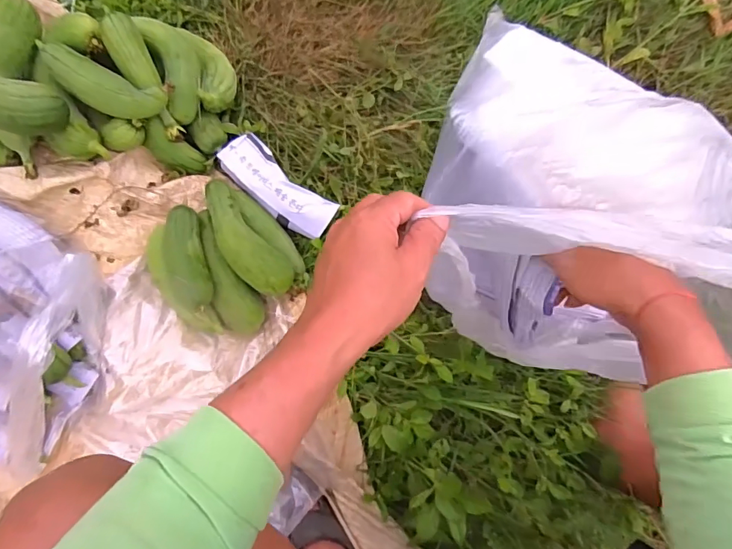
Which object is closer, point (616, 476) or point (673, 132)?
point (673, 132)

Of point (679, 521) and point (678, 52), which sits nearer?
point (679, 521)

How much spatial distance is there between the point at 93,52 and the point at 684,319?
0.711 metres

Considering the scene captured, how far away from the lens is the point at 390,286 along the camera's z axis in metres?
0.302

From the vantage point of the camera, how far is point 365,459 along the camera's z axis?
635 millimetres

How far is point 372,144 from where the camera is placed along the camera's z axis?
2.304ft

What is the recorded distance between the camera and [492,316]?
0.565 meters

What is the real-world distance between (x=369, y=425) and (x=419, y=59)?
548mm

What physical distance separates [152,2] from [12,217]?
14.99 inches

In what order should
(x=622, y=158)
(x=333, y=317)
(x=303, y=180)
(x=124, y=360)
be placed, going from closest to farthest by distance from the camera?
(x=333, y=317) < (x=622, y=158) < (x=124, y=360) < (x=303, y=180)

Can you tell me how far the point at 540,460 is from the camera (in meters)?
0.605

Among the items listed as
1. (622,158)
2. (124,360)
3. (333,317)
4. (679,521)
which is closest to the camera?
(333,317)

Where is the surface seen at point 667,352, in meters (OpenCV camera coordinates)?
(0.221, 0.058, 0.367)

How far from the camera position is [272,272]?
608 millimetres

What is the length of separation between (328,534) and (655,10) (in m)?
0.918

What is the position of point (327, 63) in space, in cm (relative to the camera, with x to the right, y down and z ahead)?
(-6.3, -33.4, 73.7)

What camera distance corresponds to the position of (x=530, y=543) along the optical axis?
55.3 cm

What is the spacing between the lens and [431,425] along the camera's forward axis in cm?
62.9

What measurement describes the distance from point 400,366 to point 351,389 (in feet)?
0.237

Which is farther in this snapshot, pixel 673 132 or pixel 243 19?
pixel 243 19

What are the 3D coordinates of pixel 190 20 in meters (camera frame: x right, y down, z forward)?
(-0.277, -0.399, 0.710)

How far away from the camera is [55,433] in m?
0.588

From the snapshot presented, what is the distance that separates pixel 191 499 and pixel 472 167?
18.95 inches
